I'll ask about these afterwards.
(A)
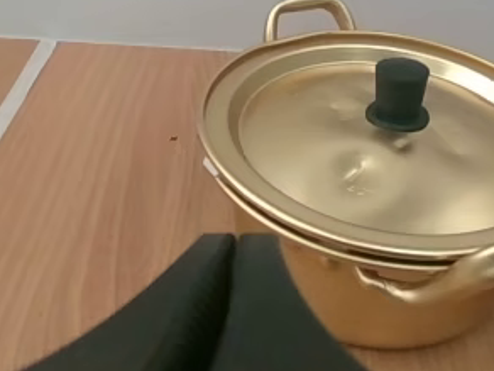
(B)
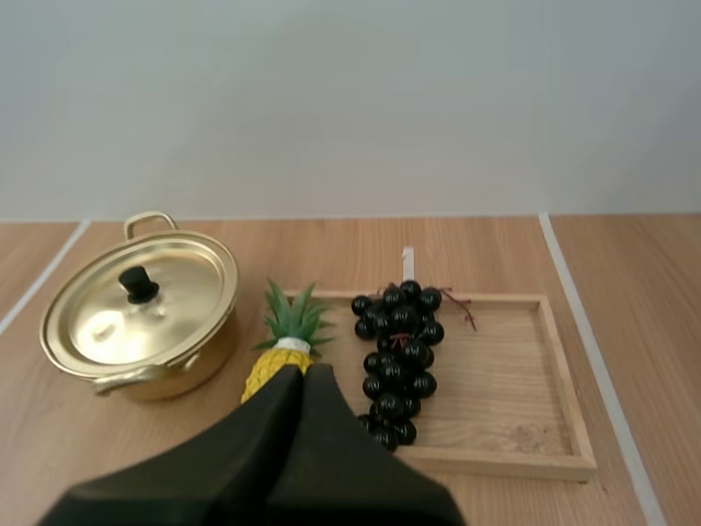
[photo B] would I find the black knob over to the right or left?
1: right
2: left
2
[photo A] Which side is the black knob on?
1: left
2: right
2
